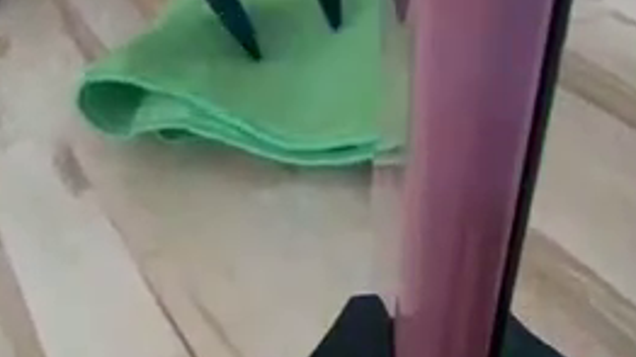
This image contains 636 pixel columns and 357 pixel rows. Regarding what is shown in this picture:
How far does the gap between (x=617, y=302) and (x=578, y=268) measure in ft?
0.06

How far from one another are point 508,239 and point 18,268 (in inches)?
11.89

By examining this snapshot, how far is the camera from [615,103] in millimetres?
343

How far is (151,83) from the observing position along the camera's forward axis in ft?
1.15

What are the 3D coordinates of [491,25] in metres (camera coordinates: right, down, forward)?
(0.013, -0.011, 0.059)

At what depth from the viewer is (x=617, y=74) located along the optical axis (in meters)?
0.36

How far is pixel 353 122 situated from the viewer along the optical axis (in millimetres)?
345

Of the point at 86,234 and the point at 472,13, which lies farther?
the point at 86,234

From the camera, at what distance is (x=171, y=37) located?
1.277 feet

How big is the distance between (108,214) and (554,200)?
0.19 metres

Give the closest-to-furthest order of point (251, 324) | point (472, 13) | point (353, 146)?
point (472, 13), point (251, 324), point (353, 146)

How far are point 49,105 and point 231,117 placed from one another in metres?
0.14

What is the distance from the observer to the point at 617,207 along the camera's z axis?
0.30 metres

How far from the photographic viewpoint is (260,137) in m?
0.34

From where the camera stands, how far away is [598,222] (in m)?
0.29

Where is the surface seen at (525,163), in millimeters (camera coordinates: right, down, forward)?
(18, -1, 67)

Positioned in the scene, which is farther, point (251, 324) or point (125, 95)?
point (125, 95)

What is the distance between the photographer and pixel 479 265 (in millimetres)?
70

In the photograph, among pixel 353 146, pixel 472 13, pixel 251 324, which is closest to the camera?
pixel 472 13

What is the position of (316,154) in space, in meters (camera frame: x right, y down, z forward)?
(0.000, -0.010, 0.331)
